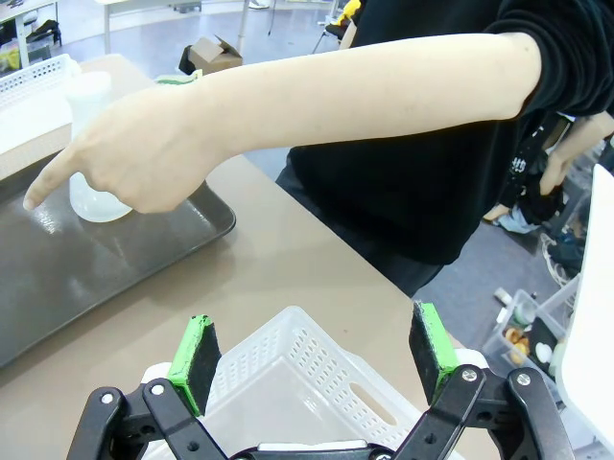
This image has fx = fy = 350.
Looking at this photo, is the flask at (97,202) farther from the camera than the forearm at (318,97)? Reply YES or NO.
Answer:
YES
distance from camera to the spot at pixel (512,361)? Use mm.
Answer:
1224
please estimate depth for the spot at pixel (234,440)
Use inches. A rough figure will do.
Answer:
10
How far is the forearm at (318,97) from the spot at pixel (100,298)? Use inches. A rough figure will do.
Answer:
12
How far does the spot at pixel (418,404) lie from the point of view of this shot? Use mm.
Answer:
320
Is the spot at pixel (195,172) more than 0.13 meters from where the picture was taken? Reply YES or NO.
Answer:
YES
